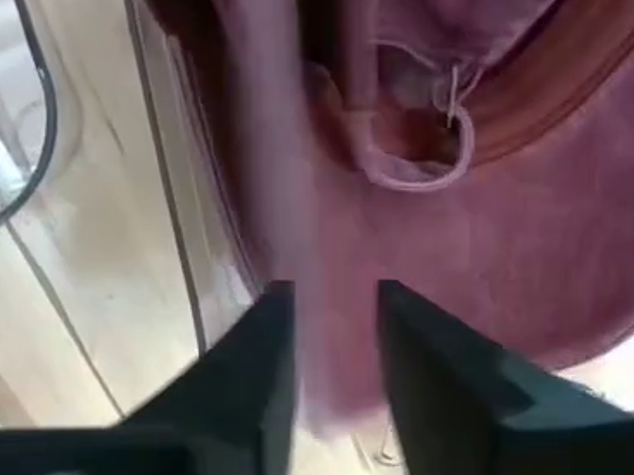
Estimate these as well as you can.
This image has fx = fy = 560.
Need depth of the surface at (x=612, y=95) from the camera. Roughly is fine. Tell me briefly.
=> Depth: 19 cm.
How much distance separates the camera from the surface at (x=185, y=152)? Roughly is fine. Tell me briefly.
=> Maybe 25 cm.
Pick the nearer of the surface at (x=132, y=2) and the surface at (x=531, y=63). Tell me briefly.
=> The surface at (x=531, y=63) sits closer.
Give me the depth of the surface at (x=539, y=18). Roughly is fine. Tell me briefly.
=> The depth is 18 cm.
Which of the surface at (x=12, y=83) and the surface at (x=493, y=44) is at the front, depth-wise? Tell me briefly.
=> That's the surface at (x=493, y=44).
